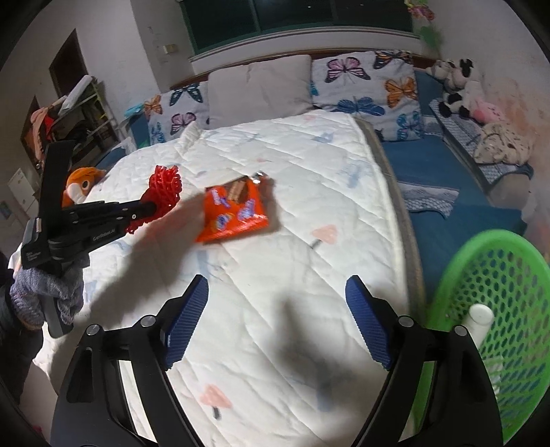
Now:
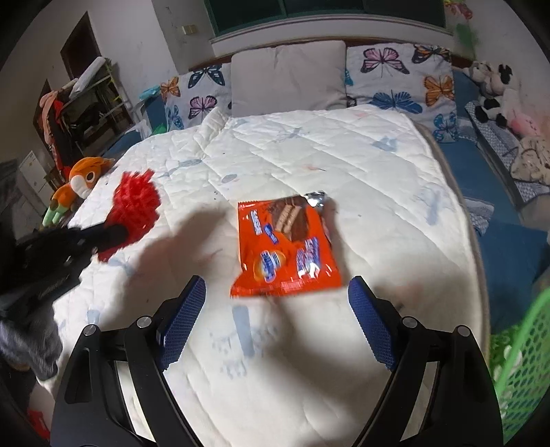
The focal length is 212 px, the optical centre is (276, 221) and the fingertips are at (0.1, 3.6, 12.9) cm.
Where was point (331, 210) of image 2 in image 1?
[270, 185]
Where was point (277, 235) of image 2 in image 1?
[229, 203]
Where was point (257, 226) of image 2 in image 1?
[217, 199]
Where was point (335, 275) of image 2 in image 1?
[265, 220]
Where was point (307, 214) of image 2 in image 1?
[248, 185]
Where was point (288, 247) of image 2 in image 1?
[236, 209]
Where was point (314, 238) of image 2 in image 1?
[251, 199]
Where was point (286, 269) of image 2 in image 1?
[232, 220]
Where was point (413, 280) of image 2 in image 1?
[330, 224]
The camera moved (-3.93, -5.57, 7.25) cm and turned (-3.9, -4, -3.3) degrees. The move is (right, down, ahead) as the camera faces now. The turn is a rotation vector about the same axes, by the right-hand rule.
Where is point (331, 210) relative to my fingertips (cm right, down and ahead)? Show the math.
Match in image 1: (270, 185)
Lens distortion: small
With the camera's turn undone = (270, 185) rotated by (3.9, 4, 3.3) degrees = (287, 170)
Shift in x = 287 - 331 = -44 px
Pixels from centre = 287 - 276 = 11 px
Depth = (focal length * move right - pixels from centre * move ahead) / shift = (212 * (-3.93) - 11 * 7.25) / (-44) = (-833.16 - 79.75) / (-44) = -912.91 / (-44) = 20.7 cm
Right of the camera = (x - centre x) * depth / focal length = (331 - 276) * 20.7 / 212 = 5.4 cm
Down from the camera = (y - centre y) * depth / focal length = (210 - 221) * 20.7 / 212 = -1.1 cm
From the fingertips = (right, down, depth) - fingertips = (5.4, -1.1, 20.7) - (0.1, 3.6, 12.9) = (5.3, -4.7, 7.8) cm
Between the fingers? no
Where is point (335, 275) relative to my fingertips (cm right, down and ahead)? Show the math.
Match in image 1: (265, 220)
Lens distortion: small
With the camera's turn undone = (265, 220) rotated by (3.9, 4, 3.3) degrees = (280, 205)
Shift in y = 205 - 275 = -70 px
Pixels from centre = 205 - 221 = -16 px
Depth = (focal length * move down - pixels from centre * move ahead) / shift = (212 * (-5.57) - (-16) * 7.25) / (-70) = (-1180.84 - (-116)) / (-70) = -1064.84 / (-70) = 15.2 cm
Right of the camera: about 4.4 cm
Down from the camera: about 4.0 cm
From the fingertips = (right, down, depth) - fingertips = (4.4, 4.0, 15.2) - (0.1, 3.6, 12.9) = (4.3, 0.4, 2.3) cm
Between the fingers? no
